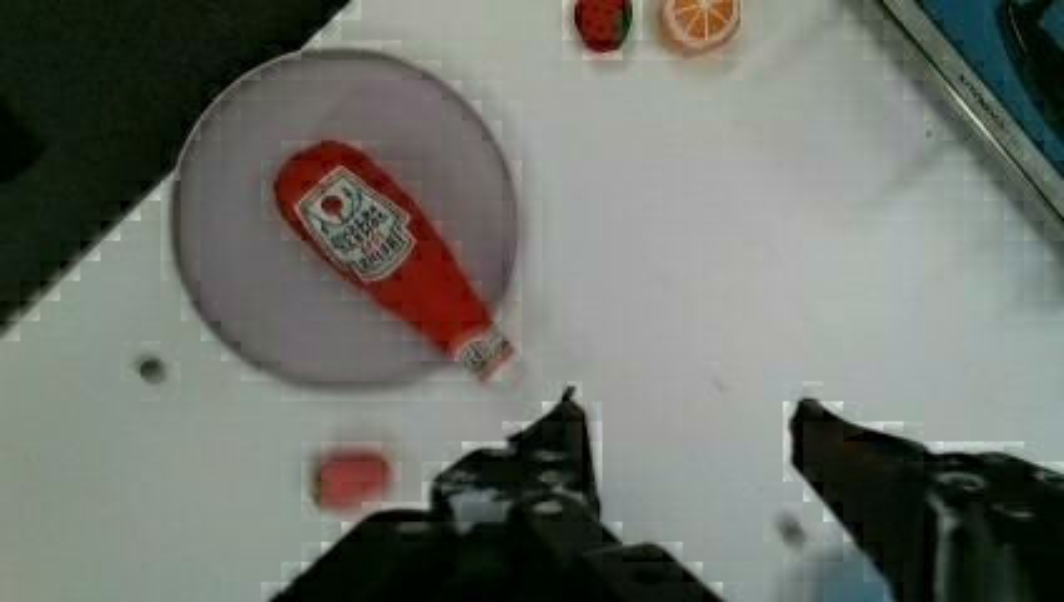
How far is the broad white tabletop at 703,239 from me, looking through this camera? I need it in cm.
58.2 centimeters
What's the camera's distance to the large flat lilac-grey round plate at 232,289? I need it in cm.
55.1 centimeters
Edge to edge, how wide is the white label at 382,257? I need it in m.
0.052 meters
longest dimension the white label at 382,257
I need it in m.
0.073 meters
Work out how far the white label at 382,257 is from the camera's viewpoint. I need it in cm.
52.0 centimeters
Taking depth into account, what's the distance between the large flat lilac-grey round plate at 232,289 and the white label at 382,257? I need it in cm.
11.9 centimeters
